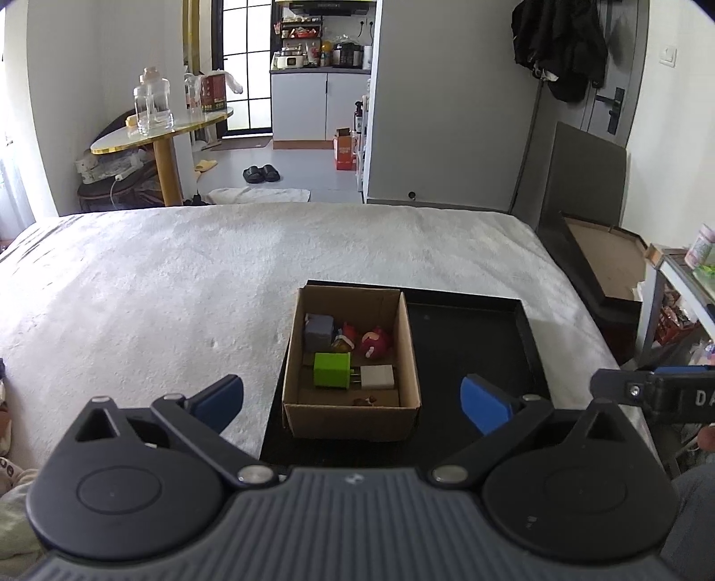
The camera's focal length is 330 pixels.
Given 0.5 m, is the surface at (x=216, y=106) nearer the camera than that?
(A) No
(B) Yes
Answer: A
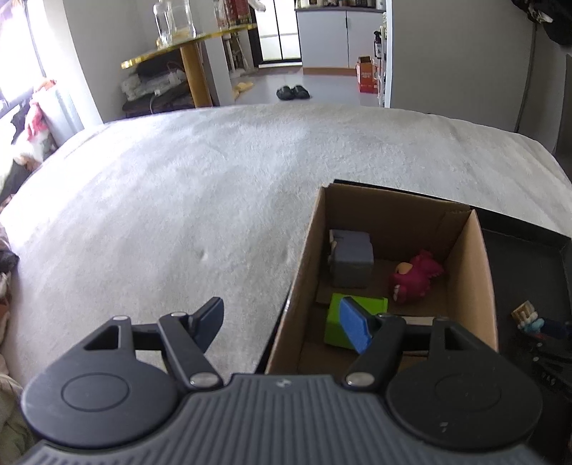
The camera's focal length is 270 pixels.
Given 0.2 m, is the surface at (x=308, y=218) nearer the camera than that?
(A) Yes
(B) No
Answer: B
